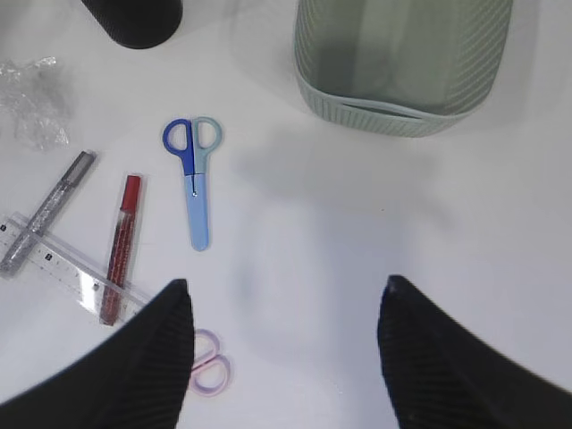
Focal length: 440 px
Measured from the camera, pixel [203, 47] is 42.6 cm away.
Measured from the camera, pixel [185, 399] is 36.9 cm away.
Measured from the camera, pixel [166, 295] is 10.5 cm away.
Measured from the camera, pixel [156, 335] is 8.9 cm away.
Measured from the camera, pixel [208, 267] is 38.8 cm away.
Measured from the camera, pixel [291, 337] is 37.4 cm away.
